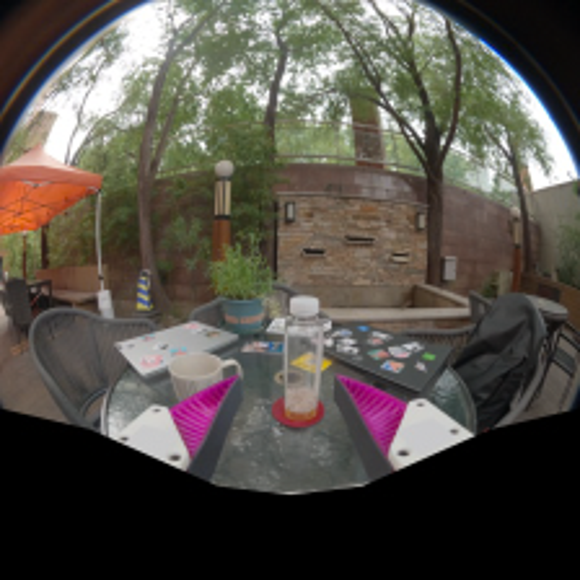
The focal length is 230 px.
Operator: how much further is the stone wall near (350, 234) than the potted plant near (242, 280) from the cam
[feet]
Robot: 7.9
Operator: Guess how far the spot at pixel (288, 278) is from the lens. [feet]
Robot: 10.5
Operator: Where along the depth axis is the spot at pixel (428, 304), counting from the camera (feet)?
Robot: 8.9
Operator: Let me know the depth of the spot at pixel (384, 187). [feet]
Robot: 9.7
